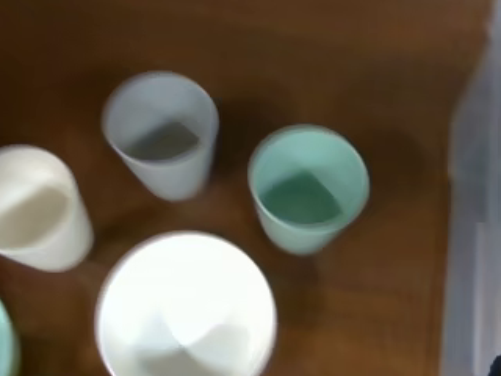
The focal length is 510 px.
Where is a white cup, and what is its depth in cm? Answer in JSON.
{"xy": [19, 204], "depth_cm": 38.5}
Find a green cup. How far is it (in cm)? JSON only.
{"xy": [307, 177], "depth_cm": 40.9}
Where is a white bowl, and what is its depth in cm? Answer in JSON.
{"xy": [187, 304], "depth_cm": 39.0}
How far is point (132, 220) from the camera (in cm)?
42.2
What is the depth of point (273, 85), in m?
0.476
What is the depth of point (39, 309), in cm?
39.3
